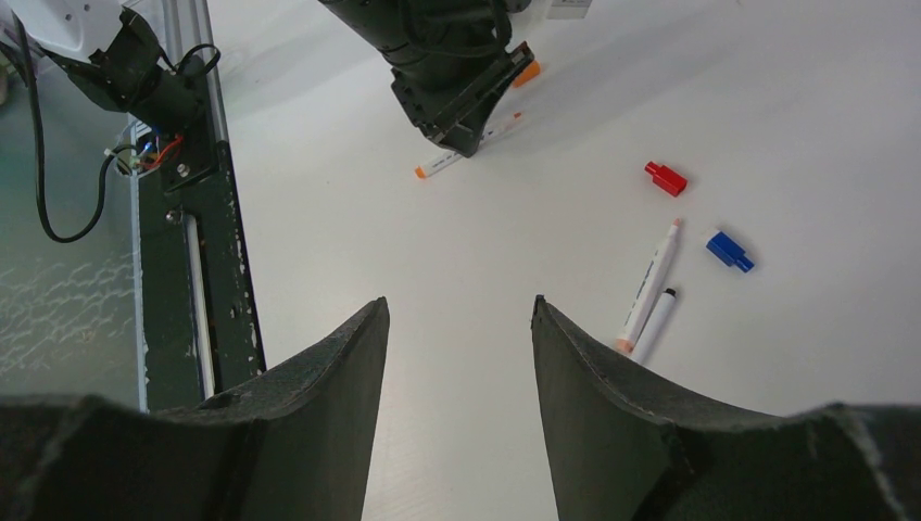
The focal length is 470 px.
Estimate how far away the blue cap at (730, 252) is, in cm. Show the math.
True span ~ 3.3 cm
Opposite edges: (712, 238), (750, 269)
Span in the image = sqrt((750 - 712)**2 + (269 - 238)**2) = 49 px
Distance = focal length * true span / span in the image = 470 * 3.3 / 49 = 31.7 cm
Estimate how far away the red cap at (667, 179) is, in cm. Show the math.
True span ~ 3.4 cm
Opposite edges: (646, 165), (682, 189)
Span in the image = sqrt((682 - 646)**2 + (189 - 165)**2) = 43 px
Distance = focal length * true span / span in the image = 470 * 3.4 / 43 = 37.2 cm
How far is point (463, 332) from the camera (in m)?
0.38
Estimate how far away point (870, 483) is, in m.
0.03
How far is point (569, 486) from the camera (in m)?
0.10
